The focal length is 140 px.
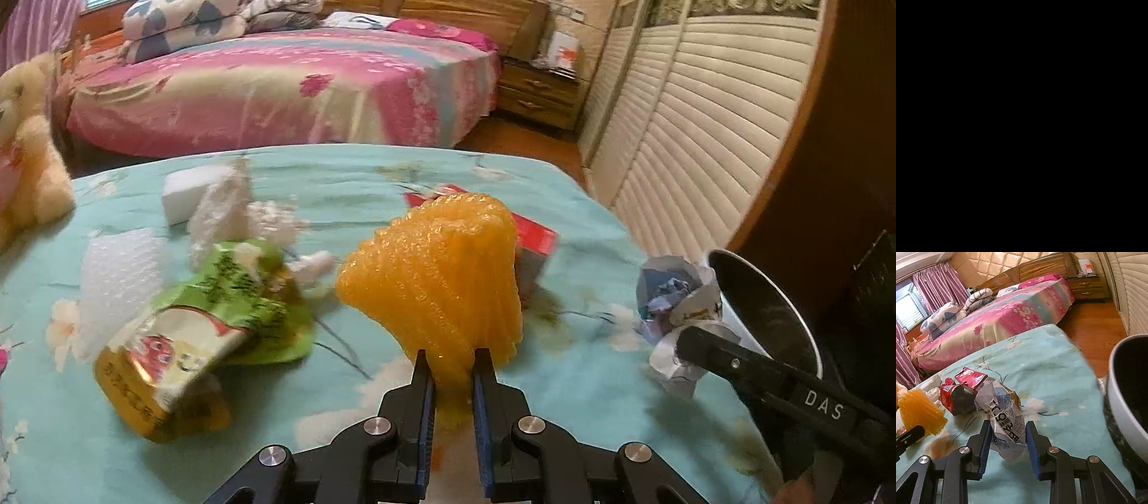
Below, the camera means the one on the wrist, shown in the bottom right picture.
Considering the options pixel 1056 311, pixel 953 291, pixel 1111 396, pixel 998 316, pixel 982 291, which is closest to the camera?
pixel 1111 396

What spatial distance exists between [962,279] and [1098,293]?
2793 mm

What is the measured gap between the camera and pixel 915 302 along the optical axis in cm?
205.9

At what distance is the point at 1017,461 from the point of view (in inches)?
4.97

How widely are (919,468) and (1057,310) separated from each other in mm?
1314

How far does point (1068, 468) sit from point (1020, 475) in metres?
0.079

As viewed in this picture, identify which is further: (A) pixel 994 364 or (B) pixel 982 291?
(B) pixel 982 291

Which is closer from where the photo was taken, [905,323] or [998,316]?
[998,316]

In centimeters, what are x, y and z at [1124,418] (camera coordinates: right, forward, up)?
(9.4, 9.5, -3.3)

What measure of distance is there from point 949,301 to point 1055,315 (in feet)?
7.990

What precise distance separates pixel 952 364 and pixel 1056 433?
1.266ft

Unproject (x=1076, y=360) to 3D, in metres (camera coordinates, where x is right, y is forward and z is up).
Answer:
(0.085, 0.202, 0.028)

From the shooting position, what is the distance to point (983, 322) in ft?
2.181

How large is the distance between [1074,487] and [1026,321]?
2.621ft

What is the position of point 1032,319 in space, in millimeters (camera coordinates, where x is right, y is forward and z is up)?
(74, 805, 361)

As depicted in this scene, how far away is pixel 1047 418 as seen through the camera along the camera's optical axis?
155mm

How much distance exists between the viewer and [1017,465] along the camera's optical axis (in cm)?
12.4

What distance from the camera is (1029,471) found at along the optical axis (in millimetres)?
115

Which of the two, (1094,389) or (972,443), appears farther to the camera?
(1094,389)

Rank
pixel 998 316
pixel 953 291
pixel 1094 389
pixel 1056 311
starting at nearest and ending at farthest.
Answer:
pixel 1094 389
pixel 998 316
pixel 1056 311
pixel 953 291

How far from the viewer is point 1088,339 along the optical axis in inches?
38.76

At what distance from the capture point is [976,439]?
8.5 cm

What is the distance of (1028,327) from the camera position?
756mm
